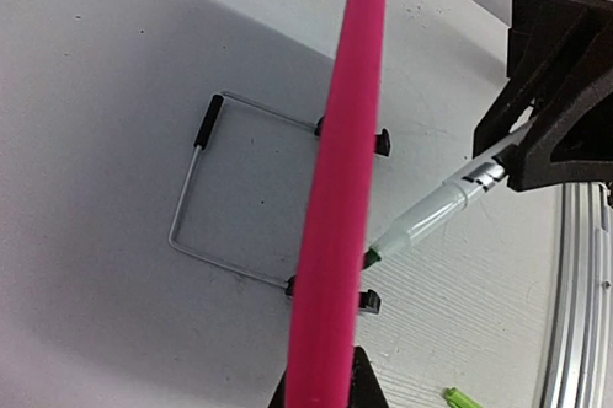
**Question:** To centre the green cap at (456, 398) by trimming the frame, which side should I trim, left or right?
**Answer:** left

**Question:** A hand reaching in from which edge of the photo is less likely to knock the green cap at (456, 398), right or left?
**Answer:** left

